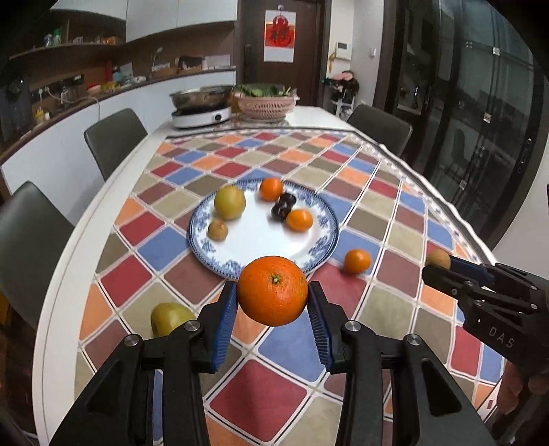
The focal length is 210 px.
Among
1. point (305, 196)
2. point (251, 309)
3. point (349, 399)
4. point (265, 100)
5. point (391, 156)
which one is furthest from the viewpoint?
point (265, 100)

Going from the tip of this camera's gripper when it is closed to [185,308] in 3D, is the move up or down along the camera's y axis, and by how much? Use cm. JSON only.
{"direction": "down", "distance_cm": 3.6}

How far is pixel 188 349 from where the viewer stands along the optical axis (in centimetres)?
6.2

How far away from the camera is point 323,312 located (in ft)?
0.288

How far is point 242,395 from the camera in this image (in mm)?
149

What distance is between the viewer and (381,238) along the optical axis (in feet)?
0.985

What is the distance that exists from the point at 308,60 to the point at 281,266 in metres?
2.560

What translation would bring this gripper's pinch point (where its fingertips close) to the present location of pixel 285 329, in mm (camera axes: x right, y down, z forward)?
(15, 64, 70)

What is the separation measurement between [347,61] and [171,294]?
2.574 m

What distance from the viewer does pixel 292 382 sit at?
6.32 inches

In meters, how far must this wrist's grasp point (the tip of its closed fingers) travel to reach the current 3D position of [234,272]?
0.113

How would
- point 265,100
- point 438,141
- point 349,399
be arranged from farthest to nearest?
point 438,141, point 265,100, point 349,399

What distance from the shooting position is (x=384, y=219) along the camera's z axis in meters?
0.334

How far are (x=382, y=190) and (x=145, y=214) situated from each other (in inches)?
18.54

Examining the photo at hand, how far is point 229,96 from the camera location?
69.0 centimetres

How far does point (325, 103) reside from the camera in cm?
196.5

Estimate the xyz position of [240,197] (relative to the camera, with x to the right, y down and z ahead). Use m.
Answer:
(-0.046, -0.052, 0.298)

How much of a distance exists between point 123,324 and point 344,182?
0.454m

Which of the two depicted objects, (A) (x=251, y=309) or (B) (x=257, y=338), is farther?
(B) (x=257, y=338)

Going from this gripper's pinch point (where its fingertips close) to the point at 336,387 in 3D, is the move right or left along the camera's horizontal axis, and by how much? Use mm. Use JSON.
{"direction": "right", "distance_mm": 61}

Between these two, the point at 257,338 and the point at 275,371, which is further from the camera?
the point at 257,338

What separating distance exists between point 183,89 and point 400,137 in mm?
1734

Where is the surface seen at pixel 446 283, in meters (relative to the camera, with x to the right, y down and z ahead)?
(0.131, 0.038, 0.115)

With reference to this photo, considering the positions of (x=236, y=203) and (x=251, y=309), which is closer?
(x=251, y=309)

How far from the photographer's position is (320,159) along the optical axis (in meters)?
0.493

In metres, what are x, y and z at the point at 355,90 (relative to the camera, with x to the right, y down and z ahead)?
(0.836, -1.438, 1.642)

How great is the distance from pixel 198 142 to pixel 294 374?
0.618 m
